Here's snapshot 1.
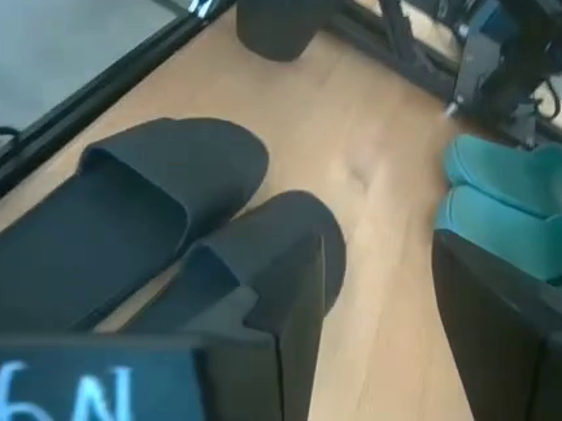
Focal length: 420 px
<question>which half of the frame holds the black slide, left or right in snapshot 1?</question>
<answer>left</answer>
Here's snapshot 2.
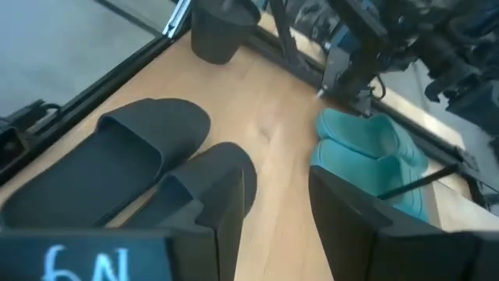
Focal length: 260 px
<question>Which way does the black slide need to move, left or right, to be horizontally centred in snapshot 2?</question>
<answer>right</answer>
